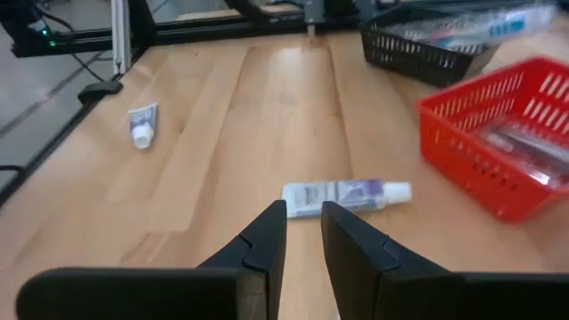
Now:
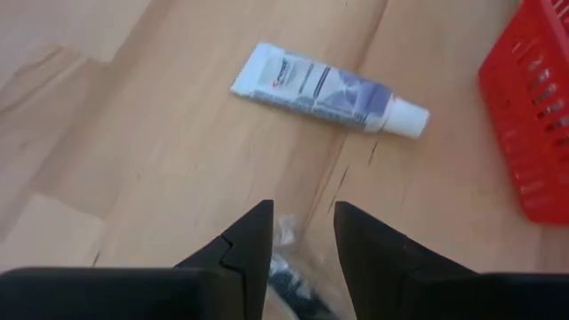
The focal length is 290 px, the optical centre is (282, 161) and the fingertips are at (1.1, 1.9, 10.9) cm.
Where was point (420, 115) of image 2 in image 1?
[404, 186]
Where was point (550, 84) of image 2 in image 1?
[467, 148]
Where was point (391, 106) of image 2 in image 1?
[385, 188]
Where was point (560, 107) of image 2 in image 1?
[478, 158]
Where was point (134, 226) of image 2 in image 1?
out of view
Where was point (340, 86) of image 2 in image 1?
[349, 188]
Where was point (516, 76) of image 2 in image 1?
[446, 151]
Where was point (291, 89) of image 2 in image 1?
[319, 202]
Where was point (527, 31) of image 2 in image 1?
[431, 127]
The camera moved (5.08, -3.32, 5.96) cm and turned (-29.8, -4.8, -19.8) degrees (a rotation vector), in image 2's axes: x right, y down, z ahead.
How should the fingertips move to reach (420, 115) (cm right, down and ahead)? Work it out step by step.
In image 1: (404, 186)
Lens distortion: small
Corrected for the turn = (404, 186) rotated by (29.8, 4.8, 19.8) degrees = (452, 79)
Parallax in y = 79 - 115 = -36 px
Pixels from centre = 79 - 161 = -82 px
Depth = (focal length × move down - pixels from centre × move ahead) / parallax = (290 × (-3.32) - (-82) × 5.96) / (-36) = (-962.8 - (-488.72)) / (-36) = -474.08 / (-36) = 13.2 cm
Right of the camera = (x - centre x) × depth / focal length = (420 - 282) × 13.2 / 290 = 6.3 cm
Down from the camera = (y - centre y) × depth / focal length = (115 - 161) × 13.2 / 290 = -2.1 cm
Offset = (right, down, depth) - fingertips = (6.3, -2.1, 13.2) - (1.1, 1.9, 10.9) = (5.2, -4.0, 2.3) cm
Between the fingers? no
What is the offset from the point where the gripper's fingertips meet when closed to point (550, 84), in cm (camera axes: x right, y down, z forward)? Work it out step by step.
In image 1: (467, 148)
Lens distortion: small, but the parallax is too slight for a reliable depth
Depth ≈ 11.9 cm
Right of the camera ≈ 11.2 cm
Down from the camera ≈ -3.2 cm
Offset = (right, down, depth) - fingertips = (11.2, -3.2, 11.9) - (1.1, 1.9, 10.9) = (10.1, -5.1, 1.0) cm
Between the fingers? no
